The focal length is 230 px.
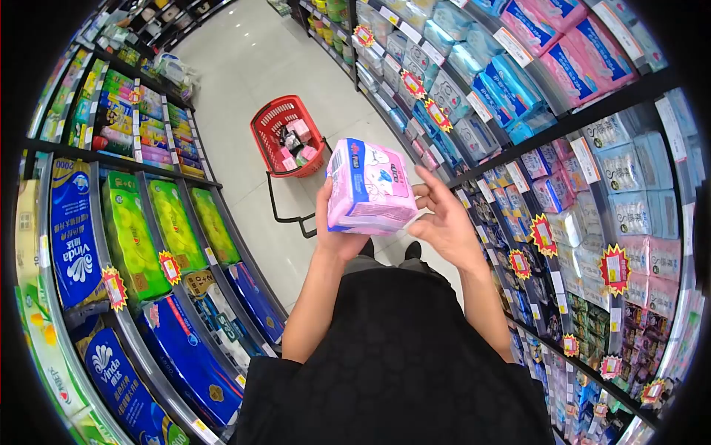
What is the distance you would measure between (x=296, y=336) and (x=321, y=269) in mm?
127

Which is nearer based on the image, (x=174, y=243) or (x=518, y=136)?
(x=518, y=136)

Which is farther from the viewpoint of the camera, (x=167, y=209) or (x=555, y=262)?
(x=167, y=209)

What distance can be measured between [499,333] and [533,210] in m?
0.444

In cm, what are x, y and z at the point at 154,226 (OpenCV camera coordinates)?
(-90.4, -4.7, 68.1)

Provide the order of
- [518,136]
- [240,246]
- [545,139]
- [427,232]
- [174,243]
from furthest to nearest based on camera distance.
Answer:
1. [240,246]
2. [174,243]
3. [518,136]
4. [545,139]
5. [427,232]

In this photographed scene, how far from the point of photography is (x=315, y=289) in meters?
0.351

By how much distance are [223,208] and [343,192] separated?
148.7cm

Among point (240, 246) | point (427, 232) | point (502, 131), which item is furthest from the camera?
point (240, 246)

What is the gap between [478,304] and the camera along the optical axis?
0.308 m

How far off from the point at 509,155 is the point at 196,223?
1.442 metres

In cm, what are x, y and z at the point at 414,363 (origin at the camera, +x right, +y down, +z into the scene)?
(6.4, 15.5, 24.7)

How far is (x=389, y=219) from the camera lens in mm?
286

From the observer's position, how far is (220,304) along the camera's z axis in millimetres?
921

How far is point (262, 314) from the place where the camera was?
1.150 m

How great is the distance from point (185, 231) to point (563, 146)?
1.578m

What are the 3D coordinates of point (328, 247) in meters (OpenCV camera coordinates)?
(-0.051, 0.014, 0.337)

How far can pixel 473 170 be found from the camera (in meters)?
0.782

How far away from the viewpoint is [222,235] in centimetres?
121.4

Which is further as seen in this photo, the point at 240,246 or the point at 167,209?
the point at 240,246

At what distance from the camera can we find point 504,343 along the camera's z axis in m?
0.299

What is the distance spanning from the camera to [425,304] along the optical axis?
382 millimetres

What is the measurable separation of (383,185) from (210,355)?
89.5 cm
